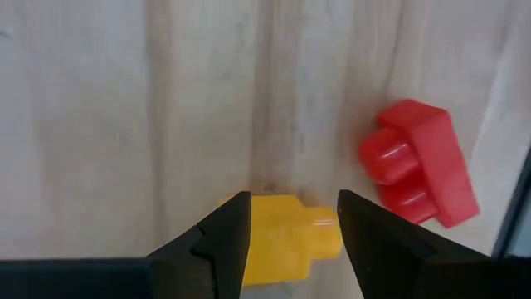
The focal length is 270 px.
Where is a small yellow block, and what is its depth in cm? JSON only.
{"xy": [286, 241], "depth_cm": 12.0}
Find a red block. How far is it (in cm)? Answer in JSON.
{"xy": [419, 166], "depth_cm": 12.5}
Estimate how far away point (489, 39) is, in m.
0.144
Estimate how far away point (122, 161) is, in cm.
12.5
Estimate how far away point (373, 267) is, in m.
0.077
